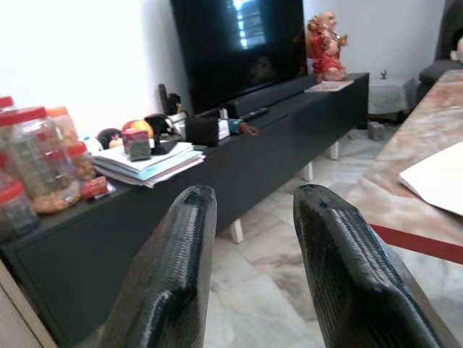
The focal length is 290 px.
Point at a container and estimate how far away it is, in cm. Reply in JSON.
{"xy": [37, 156], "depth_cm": 72.1}
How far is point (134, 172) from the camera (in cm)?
79.8
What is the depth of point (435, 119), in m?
0.488
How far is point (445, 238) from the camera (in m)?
0.238
